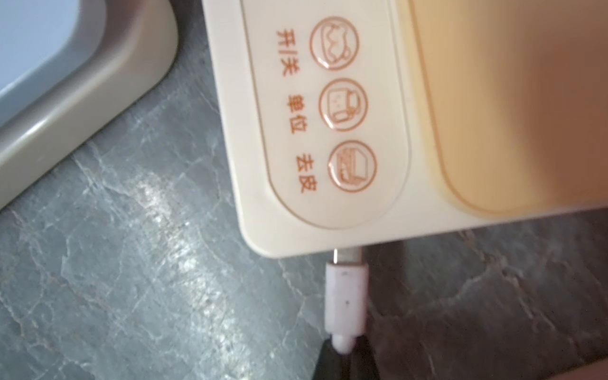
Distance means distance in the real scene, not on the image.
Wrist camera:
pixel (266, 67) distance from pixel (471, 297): 8.9 centimeters.
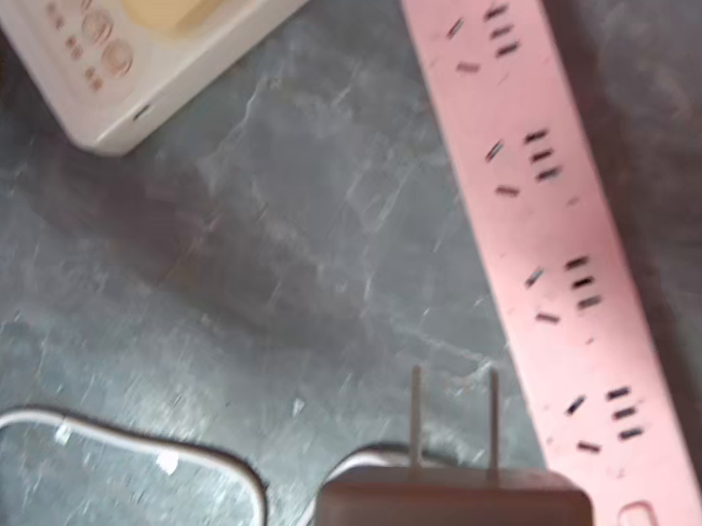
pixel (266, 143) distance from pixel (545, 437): 15.3 centimeters.
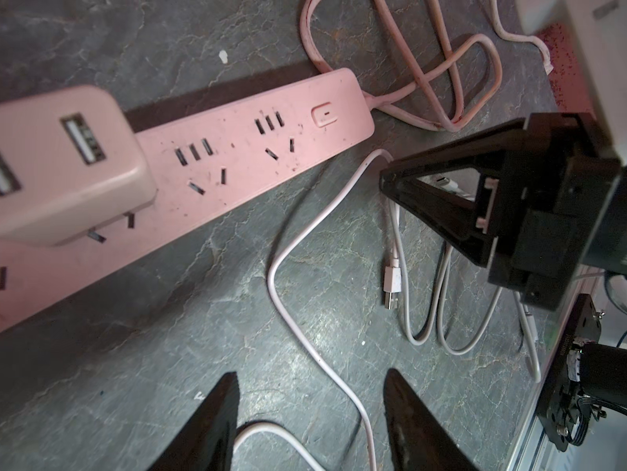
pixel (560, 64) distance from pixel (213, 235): 60.5 centimeters.
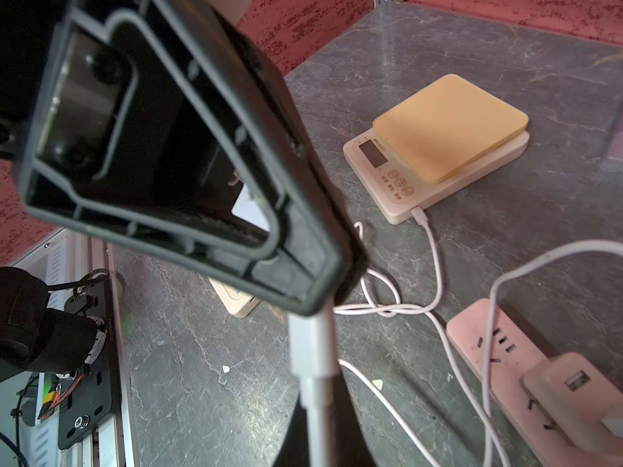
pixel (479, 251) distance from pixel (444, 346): 9.9 centimeters.
